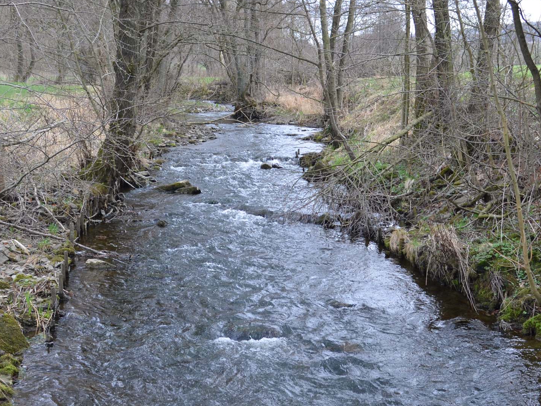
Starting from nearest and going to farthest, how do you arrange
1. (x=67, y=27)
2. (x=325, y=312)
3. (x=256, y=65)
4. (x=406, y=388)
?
(x=406, y=388)
(x=325, y=312)
(x=67, y=27)
(x=256, y=65)

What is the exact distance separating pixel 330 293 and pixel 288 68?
19.5 meters

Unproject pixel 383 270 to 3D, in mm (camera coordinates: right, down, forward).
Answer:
(1770, 1049, 8867)

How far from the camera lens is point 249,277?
331 inches

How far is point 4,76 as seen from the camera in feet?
62.1

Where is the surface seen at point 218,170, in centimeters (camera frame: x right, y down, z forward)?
(-136, -86, 1539)

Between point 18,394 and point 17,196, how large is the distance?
5.10 meters

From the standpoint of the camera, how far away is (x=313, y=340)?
6.54m

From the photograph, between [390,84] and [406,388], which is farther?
[390,84]

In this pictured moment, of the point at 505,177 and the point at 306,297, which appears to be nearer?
the point at 306,297

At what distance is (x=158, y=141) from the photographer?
1787 centimetres

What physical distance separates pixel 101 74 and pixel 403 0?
5.87 metres

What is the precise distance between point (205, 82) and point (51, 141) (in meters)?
22.5

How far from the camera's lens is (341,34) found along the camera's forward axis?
1315cm

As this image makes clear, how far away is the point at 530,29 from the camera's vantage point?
8.96 meters

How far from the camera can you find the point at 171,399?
5.41 meters

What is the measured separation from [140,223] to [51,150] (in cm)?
218

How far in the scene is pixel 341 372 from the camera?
5.89m

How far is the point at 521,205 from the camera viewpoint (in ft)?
23.7

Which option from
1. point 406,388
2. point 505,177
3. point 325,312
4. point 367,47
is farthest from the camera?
point 367,47

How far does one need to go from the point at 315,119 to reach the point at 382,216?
13.6 metres

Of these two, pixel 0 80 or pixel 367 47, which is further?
pixel 367 47

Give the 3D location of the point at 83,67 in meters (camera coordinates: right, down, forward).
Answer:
(-3.81, -2.76, 11.98)
